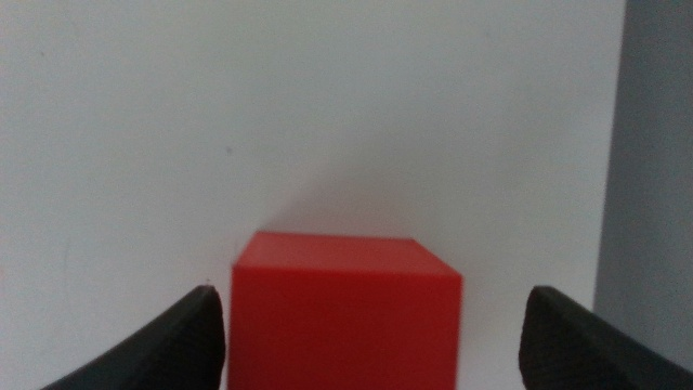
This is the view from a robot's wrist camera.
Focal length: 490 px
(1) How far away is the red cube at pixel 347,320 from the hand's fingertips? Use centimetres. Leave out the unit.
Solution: 1.1
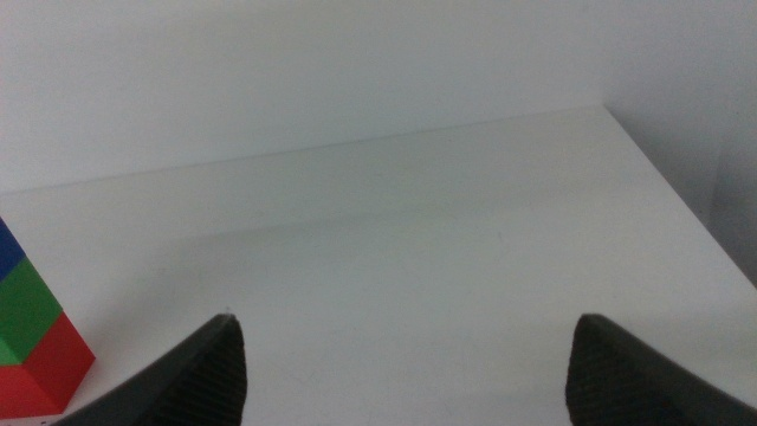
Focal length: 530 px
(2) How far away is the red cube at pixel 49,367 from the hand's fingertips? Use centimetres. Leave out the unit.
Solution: 33.5
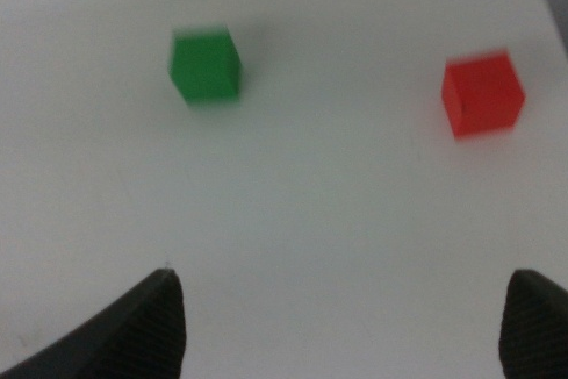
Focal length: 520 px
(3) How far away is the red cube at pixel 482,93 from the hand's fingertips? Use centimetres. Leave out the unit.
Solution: 35.1
